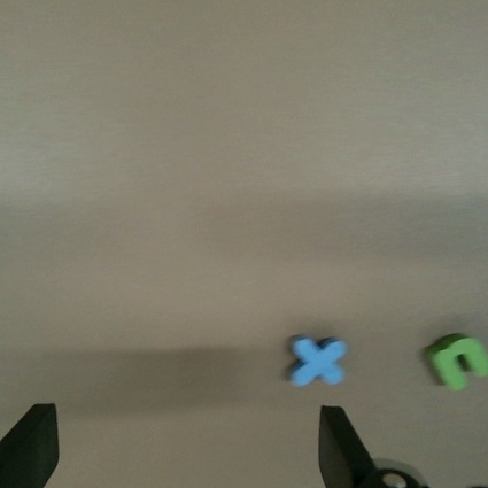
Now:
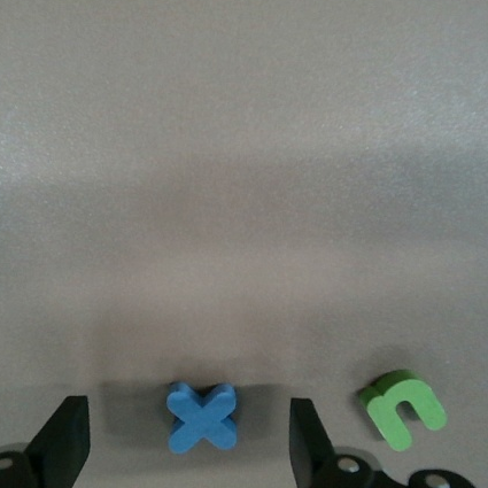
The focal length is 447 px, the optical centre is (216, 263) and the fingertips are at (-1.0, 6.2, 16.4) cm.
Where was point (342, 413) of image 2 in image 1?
[412, 364]
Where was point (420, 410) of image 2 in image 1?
[474, 360]
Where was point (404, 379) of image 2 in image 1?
[461, 338]
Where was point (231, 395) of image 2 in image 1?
[339, 344]
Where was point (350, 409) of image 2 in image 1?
[419, 360]
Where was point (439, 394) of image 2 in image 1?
[485, 351]
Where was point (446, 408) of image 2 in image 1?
out of view
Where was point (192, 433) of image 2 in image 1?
[311, 370]
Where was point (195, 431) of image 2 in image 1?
[314, 369]
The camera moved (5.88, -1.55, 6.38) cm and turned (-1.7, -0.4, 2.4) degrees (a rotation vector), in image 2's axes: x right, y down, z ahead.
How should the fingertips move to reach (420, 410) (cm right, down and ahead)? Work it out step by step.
Same point in image 1: (474, 360)
Lens distortion: small
Corrected for the turn = (474, 360) rotated by (1.7, 0.4, -2.4) degrees = (480, 336)
Shift in y = 336 − 410 = -74 px
Pixels from centre = 336 − 263 = 73 px
Depth = (focal length × move down − pixels from centre × move ahead) / shift = (447 × (-1.55) − 73 × 6.38) / (-74) = (-692.85 − 465.74) / (-74) = -1158.59 / (-74) = 15.7 cm
Right of the camera = (x − centre x) × depth / focal length = (420 − 216) × 15.7 / 447 = 7.2 cm
Down from the camera = (y − centre y) × depth / focal length = (410 − 263) × 15.7 / 447 = 5.2 cm
Offset = (right, down, depth) − fingertips = (7.2, 5.2, 15.7) − (-1.0, 6.2, 16.4) = (8.2, -1.0, -0.7) cm
If I closed now, would that point be between the fingertips? no
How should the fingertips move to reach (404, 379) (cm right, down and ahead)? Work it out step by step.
Same point in image 1: (461, 338)
Lens distortion: small
Corrected for the turn = (461, 338) rotated by (1.7, 0.4, -2.4) degrees = (467, 314)
Shift in y = 314 − 379 = -65 px
Pixels from centre = 314 − 263 = 51 px
Depth = (focal length × move down − pixels from centre × move ahead) / shift = (447 × (-1.55) − 51 × 6.38) / (-65) = (-692.85 − 325.38) / (-65) = -1018.23 / (-65) = 15.7 cm
Right of the camera = (x − centre x) × depth / focal length = (404 − 216) × 15.7 / 447 = 6.6 cm
Down from the camera = (y − centre y) × depth / focal length = (379 − 263) × 15.7 / 447 = 4.1 cm
Offset = (right, down, depth) − fingertips = (6.6, 4.1, 15.7) − (-1.0, 6.2, 16.4) = (7.6, -2.1, -0.7) cm
If I closed now, would that point be between the fingertips? no
